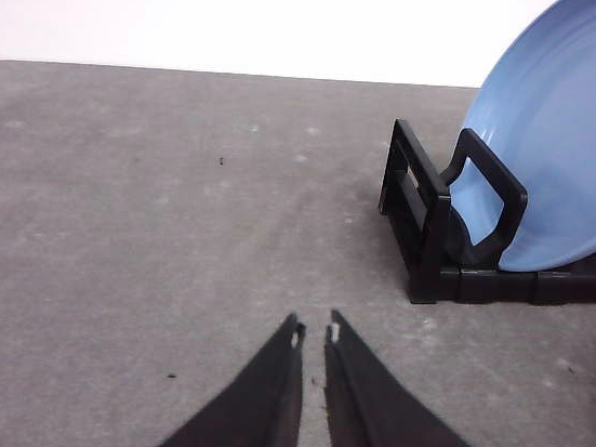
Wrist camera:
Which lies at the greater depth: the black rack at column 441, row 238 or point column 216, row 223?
Point column 216, row 223
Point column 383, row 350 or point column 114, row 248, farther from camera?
Point column 114, row 248
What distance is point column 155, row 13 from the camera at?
Roughly 66.9cm
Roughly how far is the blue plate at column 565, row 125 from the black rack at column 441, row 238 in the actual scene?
Roughly 13.0cm
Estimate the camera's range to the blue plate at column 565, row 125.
Roughly 33.2cm
